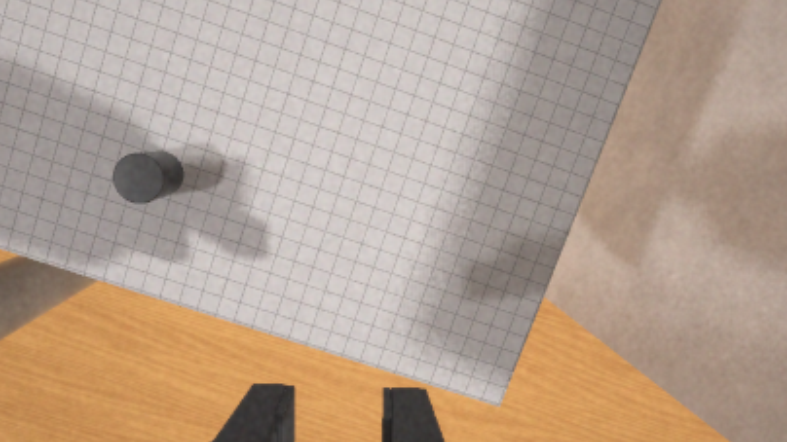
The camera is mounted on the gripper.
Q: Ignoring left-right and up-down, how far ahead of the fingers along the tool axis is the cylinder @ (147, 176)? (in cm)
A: ~6.1 centimetres
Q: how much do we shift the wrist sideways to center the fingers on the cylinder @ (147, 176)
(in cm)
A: left 7.8 centimetres
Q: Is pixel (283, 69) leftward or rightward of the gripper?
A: left
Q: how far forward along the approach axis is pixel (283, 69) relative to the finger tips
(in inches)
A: ~3.5 inches
